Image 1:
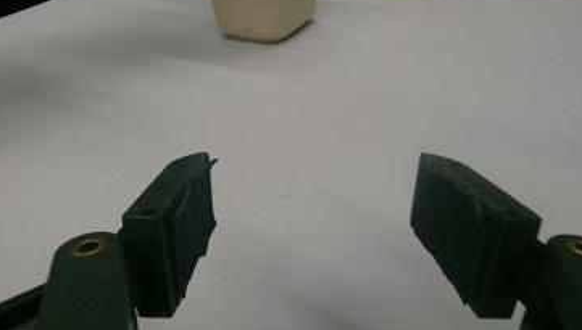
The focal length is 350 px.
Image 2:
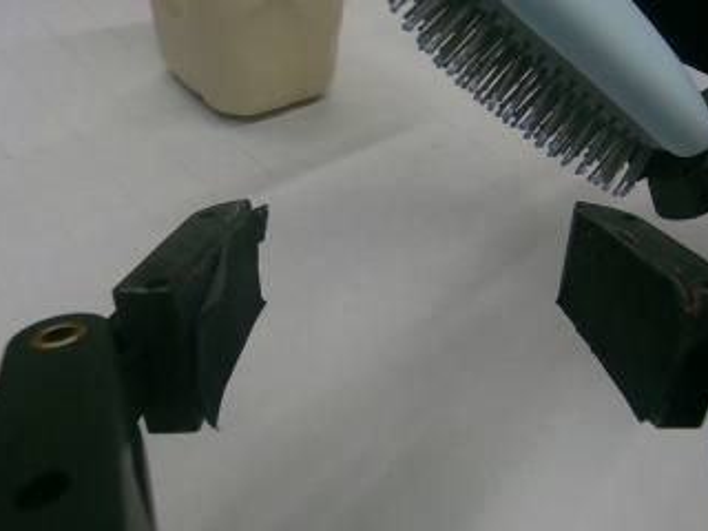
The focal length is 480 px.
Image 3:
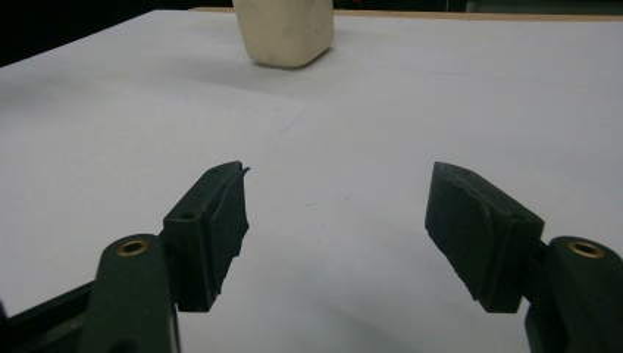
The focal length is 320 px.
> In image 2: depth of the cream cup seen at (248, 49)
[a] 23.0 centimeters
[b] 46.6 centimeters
[a]
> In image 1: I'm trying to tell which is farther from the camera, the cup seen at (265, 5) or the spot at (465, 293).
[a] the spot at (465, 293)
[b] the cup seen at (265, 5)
[b]
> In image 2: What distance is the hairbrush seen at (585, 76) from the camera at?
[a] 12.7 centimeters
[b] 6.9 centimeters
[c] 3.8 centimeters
[a]
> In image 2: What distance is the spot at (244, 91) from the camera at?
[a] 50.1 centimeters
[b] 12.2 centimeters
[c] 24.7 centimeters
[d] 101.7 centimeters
[c]
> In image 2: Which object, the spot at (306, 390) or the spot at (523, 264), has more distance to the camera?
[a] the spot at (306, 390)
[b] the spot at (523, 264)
[b]
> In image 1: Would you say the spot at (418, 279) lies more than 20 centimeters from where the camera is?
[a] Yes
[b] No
[b]
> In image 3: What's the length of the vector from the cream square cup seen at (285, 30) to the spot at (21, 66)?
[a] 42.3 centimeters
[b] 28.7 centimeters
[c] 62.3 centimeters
[a]
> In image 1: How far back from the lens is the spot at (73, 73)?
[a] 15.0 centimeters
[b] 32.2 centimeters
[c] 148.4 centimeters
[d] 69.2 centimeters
[b]
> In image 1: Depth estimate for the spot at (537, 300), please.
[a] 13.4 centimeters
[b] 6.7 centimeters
[b]
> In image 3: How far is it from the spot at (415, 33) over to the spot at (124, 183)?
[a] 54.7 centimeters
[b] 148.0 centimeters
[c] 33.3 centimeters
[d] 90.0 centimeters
[c]
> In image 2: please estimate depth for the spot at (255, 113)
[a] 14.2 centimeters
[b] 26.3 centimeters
[b]
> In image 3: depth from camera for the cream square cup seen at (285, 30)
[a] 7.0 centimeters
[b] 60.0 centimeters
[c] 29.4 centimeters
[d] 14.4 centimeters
[c]
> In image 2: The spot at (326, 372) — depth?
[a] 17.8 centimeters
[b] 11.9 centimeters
[a]
